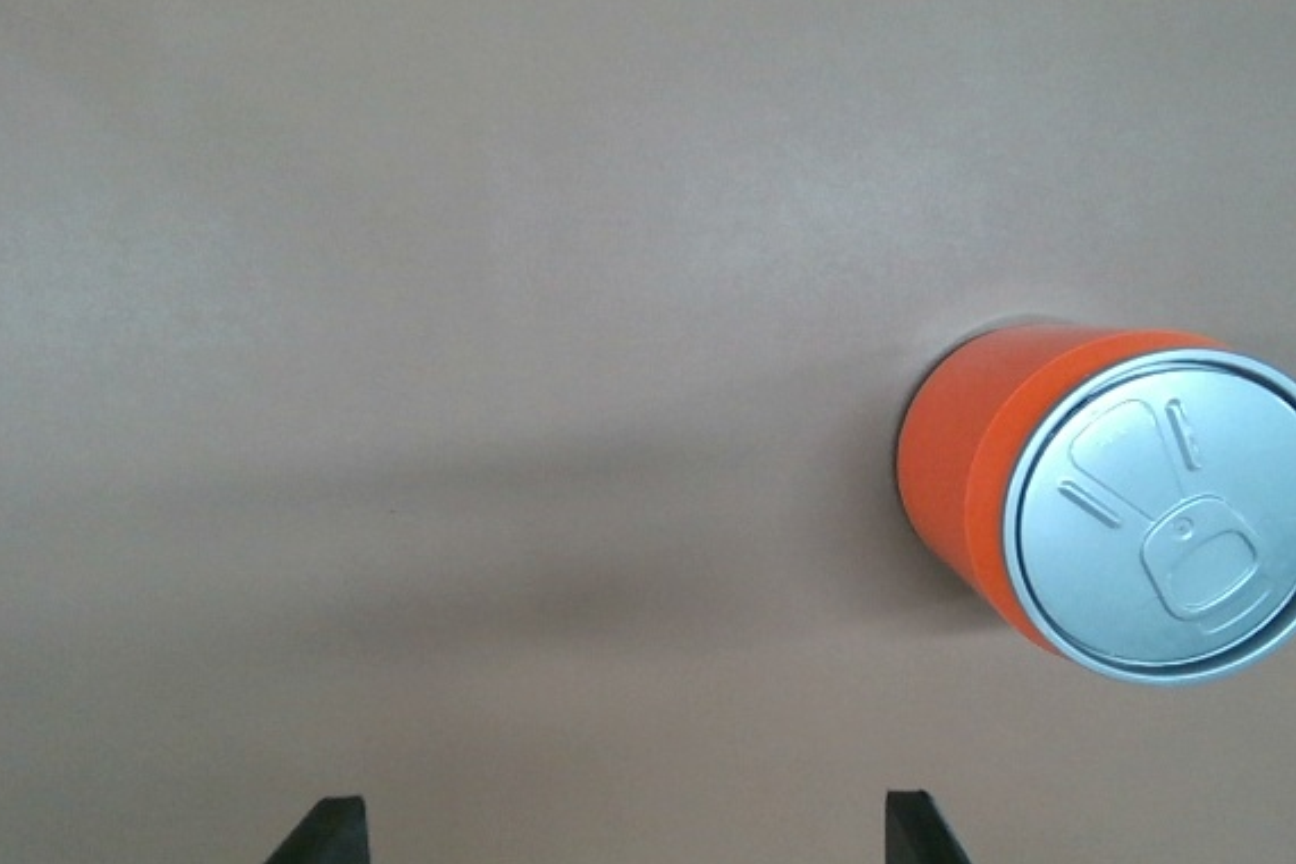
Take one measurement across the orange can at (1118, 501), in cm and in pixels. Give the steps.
Real span ≈ 16.4 cm
Edge pixels: (1048, 649), (1197, 335)
Span in the image = √((1197 − 1048)² + (649 − 335)²) = 348 px
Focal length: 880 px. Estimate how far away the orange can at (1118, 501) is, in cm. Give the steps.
Depth = focal length × real span / span in the image = 880 × 16.4 / 348 = 41.5 cm
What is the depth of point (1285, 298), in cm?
58.2
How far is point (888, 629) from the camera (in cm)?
64.2
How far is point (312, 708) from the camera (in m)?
0.673
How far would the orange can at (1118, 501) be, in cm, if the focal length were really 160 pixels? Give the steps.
Depth = focal length × real span / span in the image = 160 × 16.4 / 348 = 7.5 cm
